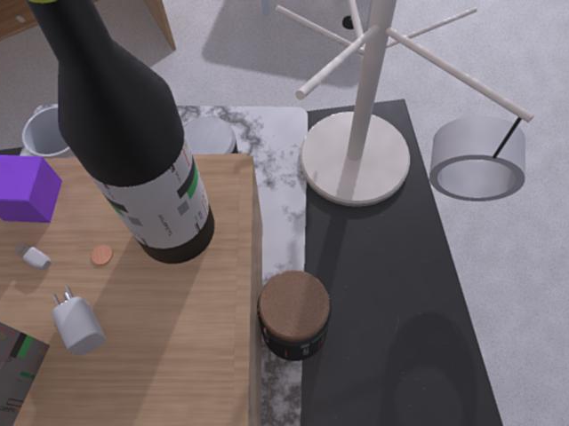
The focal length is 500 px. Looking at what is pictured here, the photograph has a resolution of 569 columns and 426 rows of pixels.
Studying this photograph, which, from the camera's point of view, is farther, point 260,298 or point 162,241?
point 260,298

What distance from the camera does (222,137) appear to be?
608 millimetres

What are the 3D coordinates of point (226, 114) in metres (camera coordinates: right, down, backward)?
(-0.089, -0.150, -0.759)

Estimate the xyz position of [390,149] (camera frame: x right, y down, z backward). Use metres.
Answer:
(0.149, -0.089, -0.709)

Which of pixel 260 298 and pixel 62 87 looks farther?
pixel 260 298

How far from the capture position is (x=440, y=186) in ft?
1.84

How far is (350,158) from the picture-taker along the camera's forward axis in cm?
70.0

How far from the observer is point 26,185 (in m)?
0.46

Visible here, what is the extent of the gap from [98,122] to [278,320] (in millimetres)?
288

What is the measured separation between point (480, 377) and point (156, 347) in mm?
377

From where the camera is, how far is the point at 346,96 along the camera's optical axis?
1.65 meters

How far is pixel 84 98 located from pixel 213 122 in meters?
0.34

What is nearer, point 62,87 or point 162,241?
point 62,87

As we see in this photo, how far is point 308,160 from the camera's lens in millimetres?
704

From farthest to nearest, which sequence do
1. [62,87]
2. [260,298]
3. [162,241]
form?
[260,298], [162,241], [62,87]

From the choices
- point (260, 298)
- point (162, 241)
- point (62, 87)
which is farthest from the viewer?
point (260, 298)

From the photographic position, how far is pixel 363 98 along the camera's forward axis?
22.91 inches

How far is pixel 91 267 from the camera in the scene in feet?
1.55

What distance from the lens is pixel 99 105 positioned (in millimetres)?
281

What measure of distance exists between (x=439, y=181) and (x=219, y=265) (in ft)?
0.86

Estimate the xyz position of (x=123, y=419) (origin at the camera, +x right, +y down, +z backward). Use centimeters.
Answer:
(-13.4, 17.2, -41.1)

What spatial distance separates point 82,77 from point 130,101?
30mm

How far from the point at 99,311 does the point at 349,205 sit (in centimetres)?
36.0
